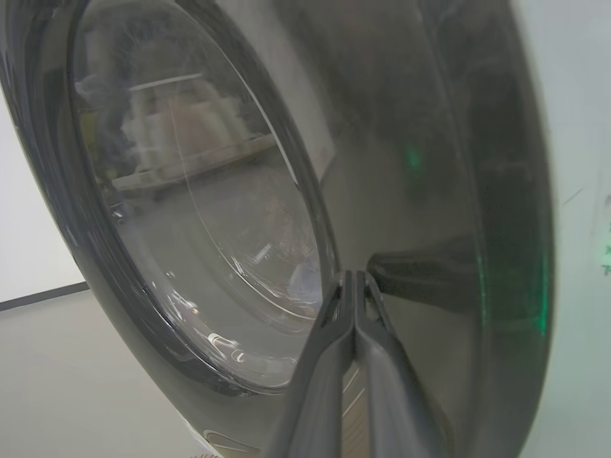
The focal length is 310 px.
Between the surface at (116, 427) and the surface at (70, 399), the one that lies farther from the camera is the surface at (70, 399).
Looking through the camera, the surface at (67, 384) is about 827 mm away.
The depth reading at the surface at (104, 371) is 834 mm.
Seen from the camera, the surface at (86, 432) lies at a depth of 668 mm.
